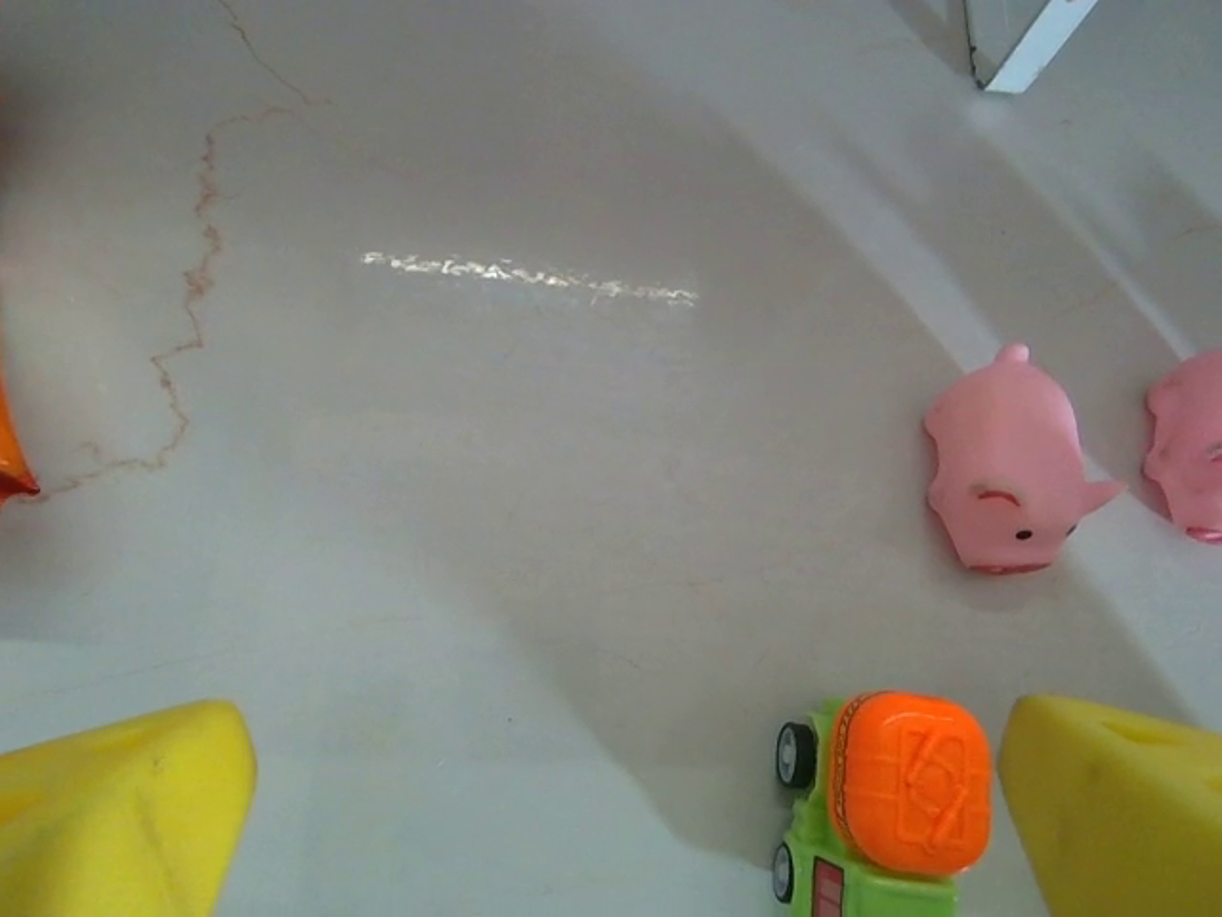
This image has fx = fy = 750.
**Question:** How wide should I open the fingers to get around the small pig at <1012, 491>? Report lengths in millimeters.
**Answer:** Probably around 35 millimeters.

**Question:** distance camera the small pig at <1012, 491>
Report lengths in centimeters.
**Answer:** Around 15.3 centimeters.

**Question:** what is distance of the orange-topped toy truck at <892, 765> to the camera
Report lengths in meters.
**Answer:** Approximately 0.127 meters.

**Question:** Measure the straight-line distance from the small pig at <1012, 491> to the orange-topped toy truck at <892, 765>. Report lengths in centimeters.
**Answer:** ~6.2 centimeters

